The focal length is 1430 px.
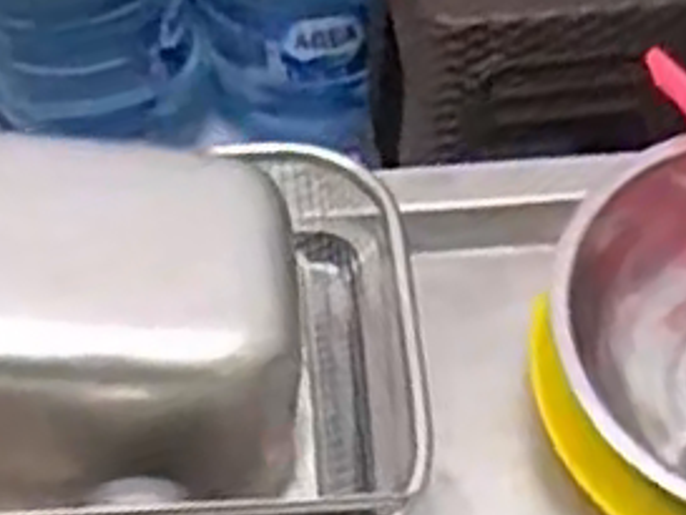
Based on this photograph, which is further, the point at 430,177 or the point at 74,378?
the point at 430,177

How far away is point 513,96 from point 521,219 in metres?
0.658

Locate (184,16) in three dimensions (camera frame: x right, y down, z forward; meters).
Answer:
(-0.188, -0.288, 1.740)

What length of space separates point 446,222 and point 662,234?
11.3 centimetres

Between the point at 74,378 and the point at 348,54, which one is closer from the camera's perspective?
the point at 74,378

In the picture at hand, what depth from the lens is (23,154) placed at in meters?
0.551

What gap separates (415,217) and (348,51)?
1.078m

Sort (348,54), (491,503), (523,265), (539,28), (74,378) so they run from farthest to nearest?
(348,54)
(539,28)
(523,265)
(491,503)
(74,378)

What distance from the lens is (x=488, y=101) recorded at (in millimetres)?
1350

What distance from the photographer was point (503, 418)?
24.42 inches

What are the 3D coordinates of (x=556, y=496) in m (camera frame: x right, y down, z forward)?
(0.091, 0.101, 0.602)

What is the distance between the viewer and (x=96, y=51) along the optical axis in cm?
177.5

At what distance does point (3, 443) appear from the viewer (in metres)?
0.535

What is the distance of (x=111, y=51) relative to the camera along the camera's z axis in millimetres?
1773

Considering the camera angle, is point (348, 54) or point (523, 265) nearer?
point (523, 265)

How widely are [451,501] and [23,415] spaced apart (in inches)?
7.26

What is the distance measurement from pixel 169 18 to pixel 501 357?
46.80 inches

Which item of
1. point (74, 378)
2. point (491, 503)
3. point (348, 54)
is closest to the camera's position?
point (74, 378)

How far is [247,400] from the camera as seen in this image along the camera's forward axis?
527 millimetres

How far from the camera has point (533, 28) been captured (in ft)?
4.332

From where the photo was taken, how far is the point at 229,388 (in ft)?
1.710

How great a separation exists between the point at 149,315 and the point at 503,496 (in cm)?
17.5

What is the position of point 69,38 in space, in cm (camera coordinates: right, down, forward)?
(-32.7, -26.2, 175.7)
